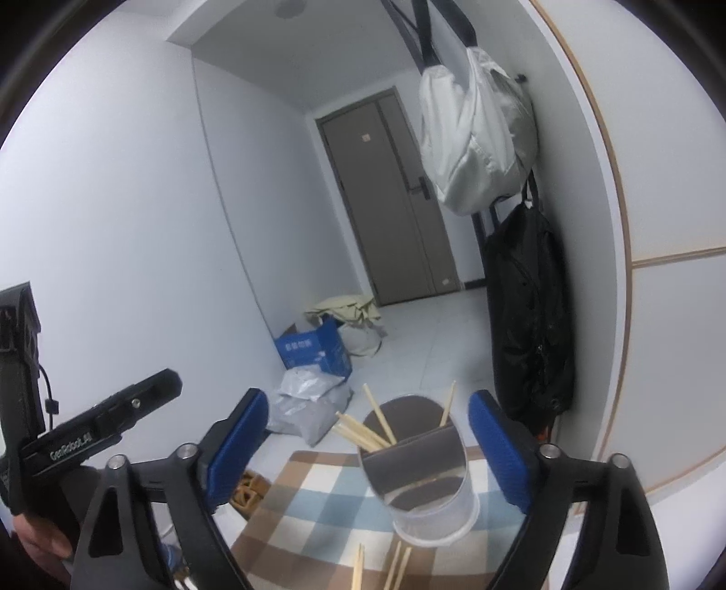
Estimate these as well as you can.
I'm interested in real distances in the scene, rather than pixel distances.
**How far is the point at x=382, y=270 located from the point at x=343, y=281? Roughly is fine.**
Approximately 0.5 metres.

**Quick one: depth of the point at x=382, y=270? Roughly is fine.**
Approximately 2.7 metres.

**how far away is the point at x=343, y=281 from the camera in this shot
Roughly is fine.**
Approximately 2.4 metres.

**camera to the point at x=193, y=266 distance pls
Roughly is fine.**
Approximately 1.1 metres.

